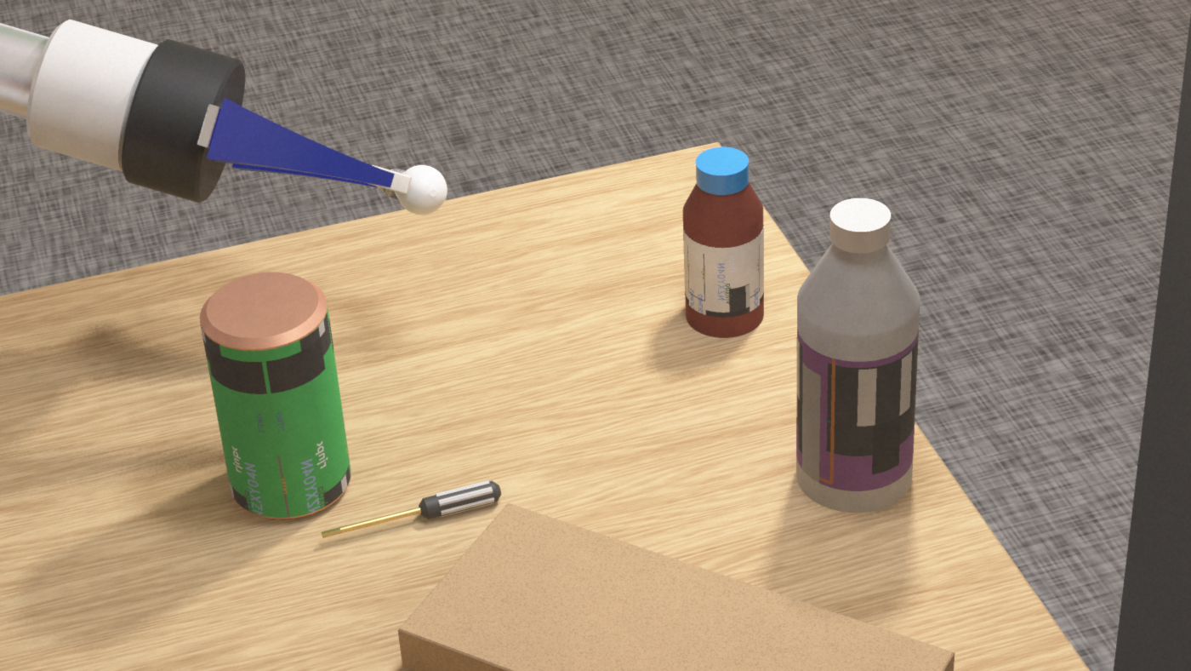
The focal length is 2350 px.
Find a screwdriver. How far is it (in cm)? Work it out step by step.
Position in the image: (436, 506)
Edge pixels: (321, 534), (500, 489)
Size in pixels = √((500 - 321)² + (534 - 489)²) = 185 px
Actual size ≈ 9.8 cm
Distance from the camera = focal length · actual size / size in pixels = 2350 · 9.8 / 185 = 124.5 cm
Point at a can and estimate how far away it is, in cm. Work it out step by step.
Position in the image: (276, 394)
Edge pixels: (257, 273), (297, 517)
Size in pixels = √((297 - 257)² + (517 - 273)²) = 247 px
Actual size ≈ 13.3 cm
Distance from the camera = focal length · actual size / size in pixels = 2350 · 13.3 / 247 = 126.5 cm
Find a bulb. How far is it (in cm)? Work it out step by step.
Position in the image: (421, 190)
Edge pixels: (403, 206), (430, 167)
Size in pixels = √((430 - 403)² + (206 - 167)²) = 47 px
Actual size ≈ 2.6 cm
Distance from the camera = focal length · actual size / size in pixels = 2350 · 2.6 / 47 = 130.0 cm
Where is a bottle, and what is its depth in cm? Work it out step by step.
Position in the image: (857, 366)
Edge pixels: (797, 354), (917, 356)
Size in pixels = √((917 - 797)² + (356 - 354)²) = 120 px
Actual size ≈ 6.1 cm
Distance from the camera = focal length · actual size / size in pixels = 2350 · 6.1 / 120 = 119.5 cm
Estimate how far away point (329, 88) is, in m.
2.875
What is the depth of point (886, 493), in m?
1.246
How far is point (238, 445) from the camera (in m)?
1.238
